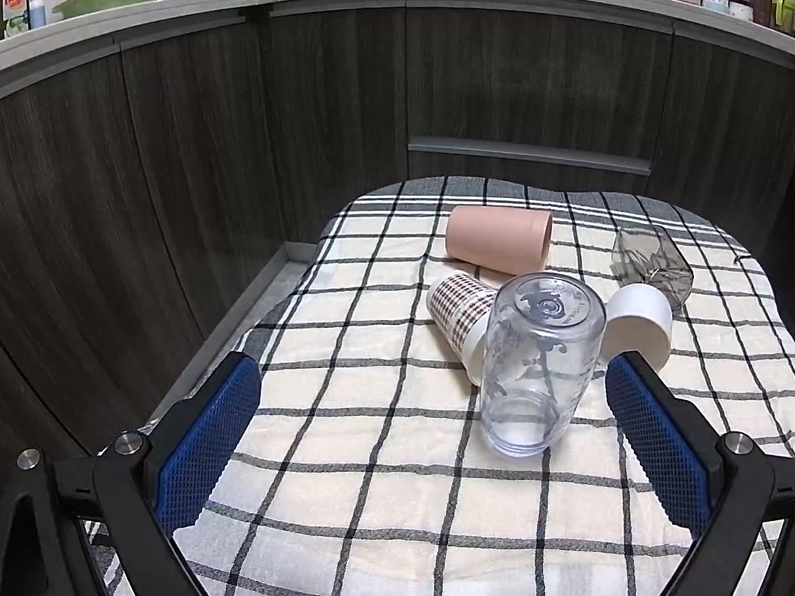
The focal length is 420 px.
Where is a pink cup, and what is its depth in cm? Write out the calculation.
Position in the image: (504, 239)
Endpoints: (446, 234), (549, 244)
Size in pixels = √((549 − 446)² + (244 − 234)²) = 103 px
Real size ≈ 11.0 cm
Distance from the camera = focal length × real size ÷ size in pixels = 420 × 11.0 ÷ 103 = 44.9 cm
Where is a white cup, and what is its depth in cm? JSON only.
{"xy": [636, 313], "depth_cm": 30.2}
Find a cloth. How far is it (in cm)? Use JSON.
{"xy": [363, 523], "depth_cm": 22.0}
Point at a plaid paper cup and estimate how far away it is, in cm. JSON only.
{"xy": [458, 301], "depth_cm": 33.6}
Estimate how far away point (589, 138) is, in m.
0.907
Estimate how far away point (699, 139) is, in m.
0.840
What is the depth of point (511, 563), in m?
0.196
